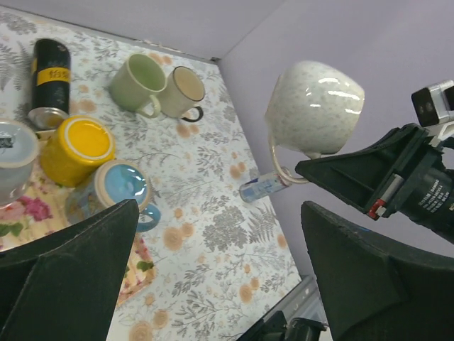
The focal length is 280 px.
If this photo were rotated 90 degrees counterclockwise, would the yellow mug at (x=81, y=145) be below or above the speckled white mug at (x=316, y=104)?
below

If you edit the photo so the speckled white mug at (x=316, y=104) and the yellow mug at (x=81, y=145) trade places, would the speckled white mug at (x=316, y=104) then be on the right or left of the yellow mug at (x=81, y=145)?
left

